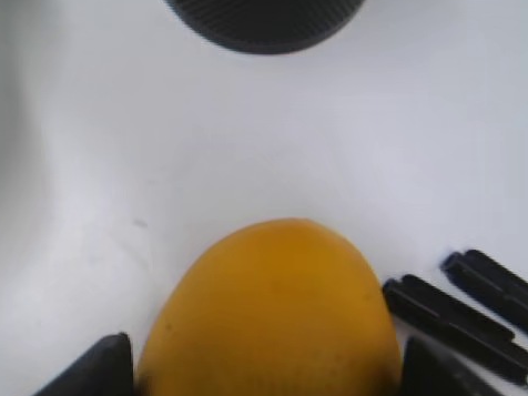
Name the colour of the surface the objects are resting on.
white
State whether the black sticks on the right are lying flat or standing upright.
lying flat
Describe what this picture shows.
A close-up view of a rounded orange object at the bottom of a white surface, with two black sticks to its right and part of a dark round object at the top.
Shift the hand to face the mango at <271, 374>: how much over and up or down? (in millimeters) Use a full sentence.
The gripper is lined up with the mango at <271, 374> once it moves 1 millimeter right and 14 millimeters up.
